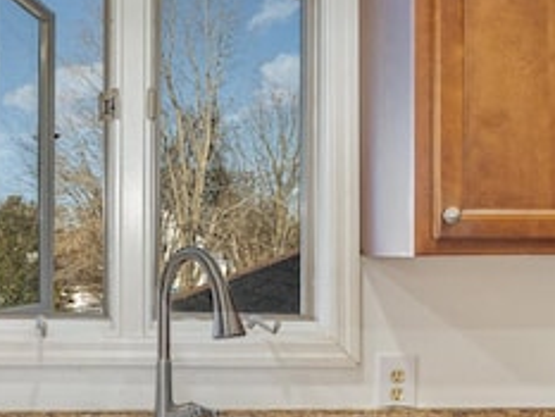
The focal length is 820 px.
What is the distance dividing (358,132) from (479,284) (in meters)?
0.43

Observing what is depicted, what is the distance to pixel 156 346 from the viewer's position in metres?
1.74

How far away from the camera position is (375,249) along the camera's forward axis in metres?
1.76

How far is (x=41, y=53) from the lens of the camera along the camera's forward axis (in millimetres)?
1811

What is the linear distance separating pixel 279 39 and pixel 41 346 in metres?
0.87

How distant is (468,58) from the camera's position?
1.54 meters

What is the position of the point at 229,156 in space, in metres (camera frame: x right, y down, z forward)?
(-0.11, -0.12, 1.88)

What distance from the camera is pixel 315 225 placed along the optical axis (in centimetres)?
188

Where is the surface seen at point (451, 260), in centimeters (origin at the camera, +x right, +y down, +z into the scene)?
(37, 12, 189)

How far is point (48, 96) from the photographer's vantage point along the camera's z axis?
1.81 meters

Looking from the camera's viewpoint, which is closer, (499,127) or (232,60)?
(499,127)

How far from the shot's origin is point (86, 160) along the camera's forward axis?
5.94 ft

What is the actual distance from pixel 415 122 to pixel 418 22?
174 millimetres

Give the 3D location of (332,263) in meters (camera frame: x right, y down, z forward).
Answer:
(0.11, 0.12, 1.83)

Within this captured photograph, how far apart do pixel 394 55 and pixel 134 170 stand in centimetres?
57

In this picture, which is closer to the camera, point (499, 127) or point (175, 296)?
point (499, 127)

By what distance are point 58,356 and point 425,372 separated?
797 mm

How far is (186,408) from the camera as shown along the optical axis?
1.65 metres

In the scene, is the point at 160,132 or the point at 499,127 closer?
the point at 499,127

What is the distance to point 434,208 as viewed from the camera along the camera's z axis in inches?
59.8

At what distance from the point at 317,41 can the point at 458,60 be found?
0.44 m
